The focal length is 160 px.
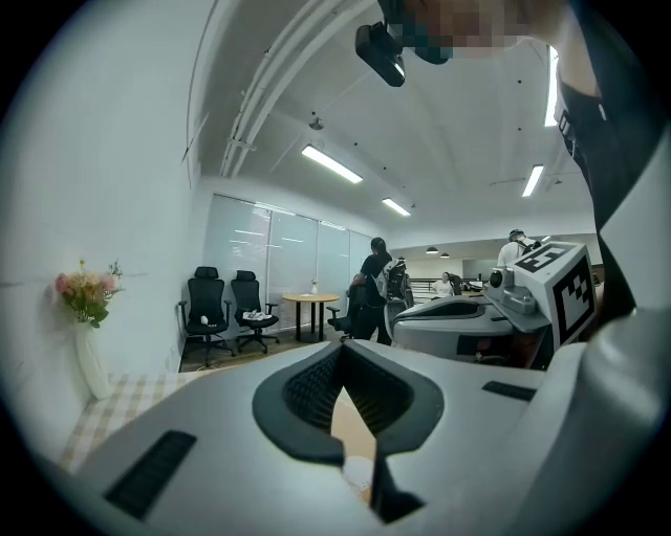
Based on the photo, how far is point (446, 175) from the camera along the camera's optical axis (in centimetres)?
316.6

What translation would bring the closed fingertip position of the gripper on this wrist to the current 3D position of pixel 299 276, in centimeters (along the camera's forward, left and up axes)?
(299.8, 77.1, -17.7)

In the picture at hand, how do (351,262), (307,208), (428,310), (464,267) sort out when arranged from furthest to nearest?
(464,267), (351,262), (307,208), (428,310)

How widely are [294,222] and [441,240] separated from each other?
4.422 m

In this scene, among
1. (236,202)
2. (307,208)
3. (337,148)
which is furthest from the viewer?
(307,208)

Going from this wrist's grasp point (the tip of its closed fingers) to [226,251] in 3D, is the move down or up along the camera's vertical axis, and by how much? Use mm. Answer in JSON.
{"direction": "up", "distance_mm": 268}

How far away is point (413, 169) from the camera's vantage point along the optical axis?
317.8cm

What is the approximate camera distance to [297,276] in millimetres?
3079

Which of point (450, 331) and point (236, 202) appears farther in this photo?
point (236, 202)

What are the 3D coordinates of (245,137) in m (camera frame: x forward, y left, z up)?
(1.476, 1.128, 1.577)

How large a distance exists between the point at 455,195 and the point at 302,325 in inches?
212.97

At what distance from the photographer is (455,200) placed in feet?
13.466

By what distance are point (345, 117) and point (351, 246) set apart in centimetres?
290.5

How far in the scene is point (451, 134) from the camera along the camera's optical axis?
2.035 meters

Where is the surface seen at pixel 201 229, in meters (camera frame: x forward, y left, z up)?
(1.893, 1.999, 0.526)

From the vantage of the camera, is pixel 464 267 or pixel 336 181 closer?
pixel 336 181

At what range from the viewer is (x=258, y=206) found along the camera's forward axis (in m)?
2.556

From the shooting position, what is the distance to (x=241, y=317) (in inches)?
75.86

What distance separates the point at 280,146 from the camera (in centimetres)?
242.6

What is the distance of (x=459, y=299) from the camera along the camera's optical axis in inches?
5.51

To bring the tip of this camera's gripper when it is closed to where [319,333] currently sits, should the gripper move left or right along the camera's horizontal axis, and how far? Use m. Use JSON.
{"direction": "left", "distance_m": 0.318}

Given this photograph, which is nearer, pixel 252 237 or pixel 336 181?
pixel 252 237

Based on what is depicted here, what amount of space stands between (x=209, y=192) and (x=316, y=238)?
86.22 inches

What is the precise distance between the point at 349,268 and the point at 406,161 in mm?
2889

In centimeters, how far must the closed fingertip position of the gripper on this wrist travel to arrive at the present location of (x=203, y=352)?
251.2

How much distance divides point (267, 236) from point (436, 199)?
4.844 meters

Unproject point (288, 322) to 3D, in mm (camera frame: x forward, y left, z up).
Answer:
(2907, 945, -1121)
